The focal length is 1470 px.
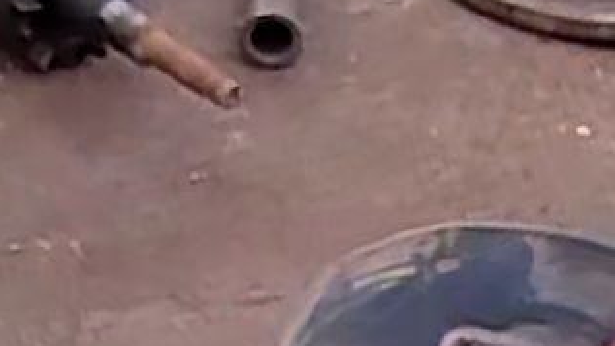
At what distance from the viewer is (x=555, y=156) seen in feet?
3.013

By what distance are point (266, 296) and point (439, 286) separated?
0.124 metres

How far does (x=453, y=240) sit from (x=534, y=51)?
14.23 inches

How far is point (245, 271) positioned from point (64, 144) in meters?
0.160

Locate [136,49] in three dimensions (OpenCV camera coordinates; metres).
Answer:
(-0.102, -0.074, 0.878)

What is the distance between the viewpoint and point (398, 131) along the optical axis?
931mm

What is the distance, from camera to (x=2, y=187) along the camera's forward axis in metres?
0.836

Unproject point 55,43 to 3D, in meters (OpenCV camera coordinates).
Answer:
(-0.158, -0.081, 0.918)

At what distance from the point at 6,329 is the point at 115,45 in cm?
24.7

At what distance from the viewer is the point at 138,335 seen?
0.732m

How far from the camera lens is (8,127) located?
0.883 metres

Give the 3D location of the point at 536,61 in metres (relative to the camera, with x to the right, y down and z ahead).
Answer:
(0.151, -0.074, 1.001)

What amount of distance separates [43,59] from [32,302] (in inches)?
8.60

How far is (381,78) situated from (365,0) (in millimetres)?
121

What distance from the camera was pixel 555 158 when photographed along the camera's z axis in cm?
91.5

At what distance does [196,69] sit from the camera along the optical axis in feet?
2.846

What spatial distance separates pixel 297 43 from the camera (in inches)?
38.45

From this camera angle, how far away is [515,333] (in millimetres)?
677
